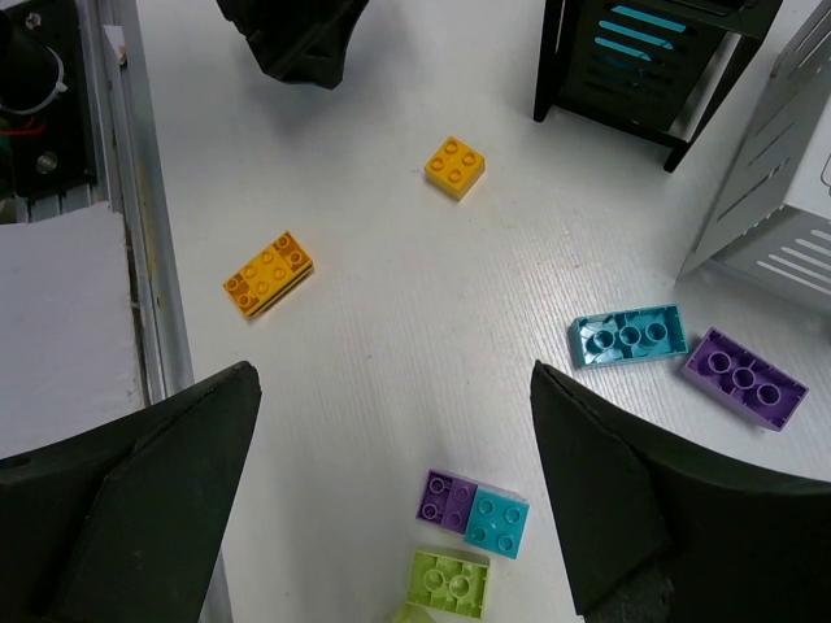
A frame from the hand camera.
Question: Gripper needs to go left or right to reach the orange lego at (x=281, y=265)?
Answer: left

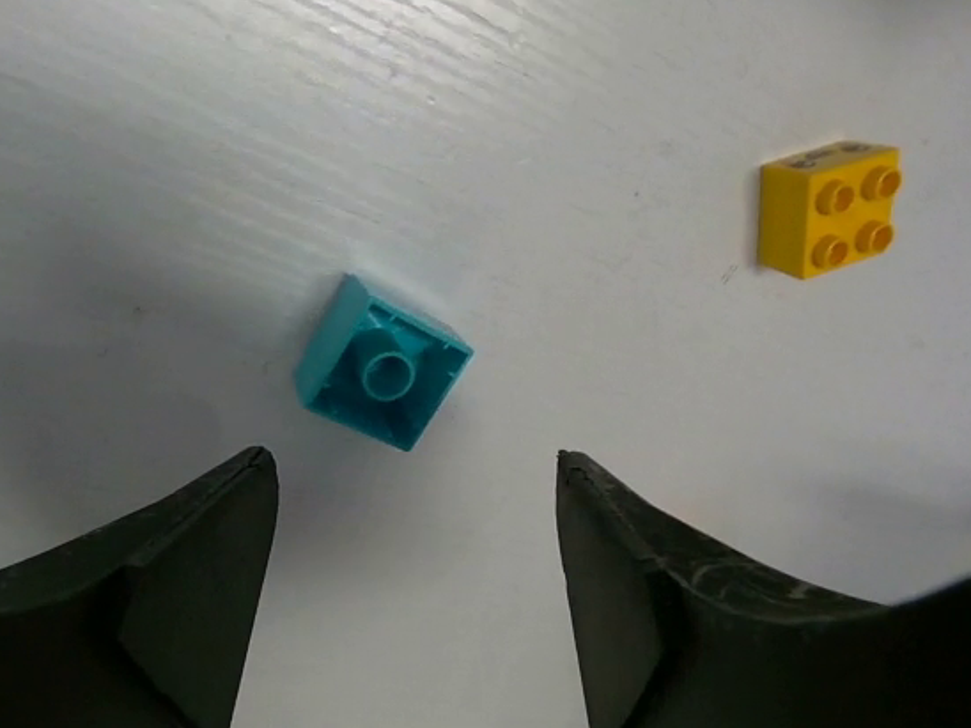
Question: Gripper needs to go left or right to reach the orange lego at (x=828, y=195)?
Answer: right

